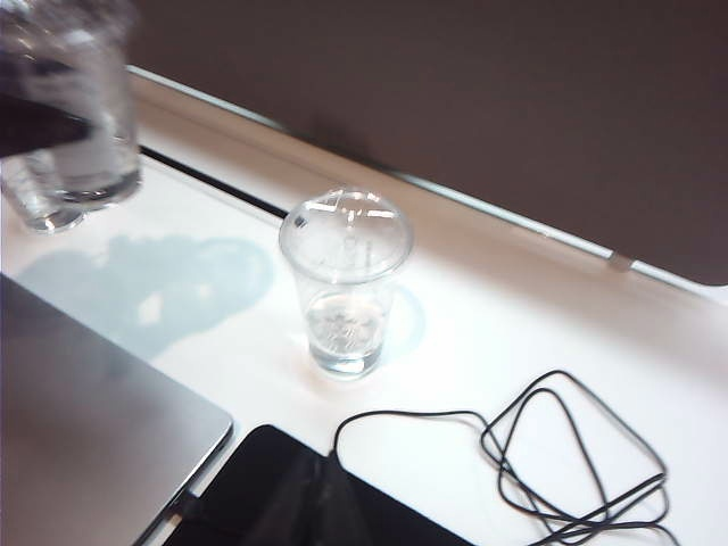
the taller cup from gripper fingertips: 10 inches.
